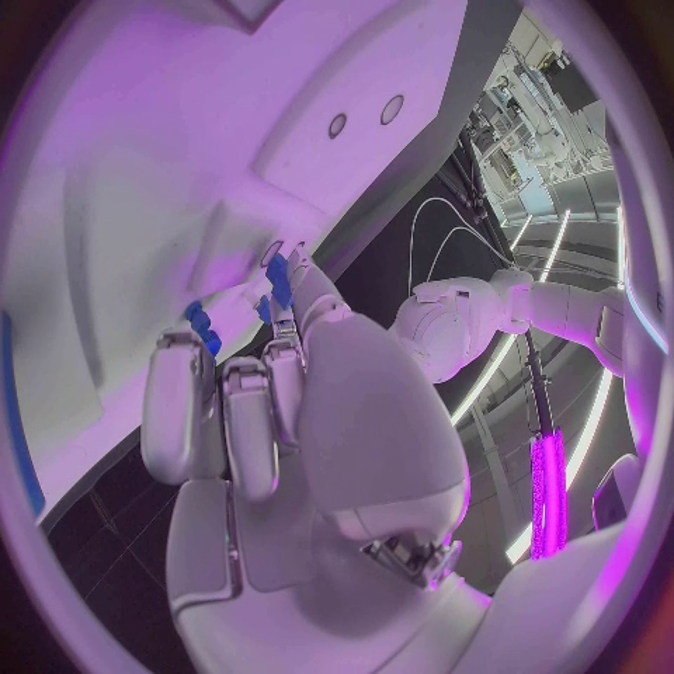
Input: Depth to the point at 167,306, please.
Output: about 9.2 cm
Input: Depth to the point at 391,169, please.
Output: about 20.3 cm
Input: Depth to the point at 294,127, please.
Output: about 6.5 cm
Input: Depth to the point at 195,207, please.
Output: about 6.5 cm
Input: Depth to the point at 312,163, please.
Output: about 9.5 cm
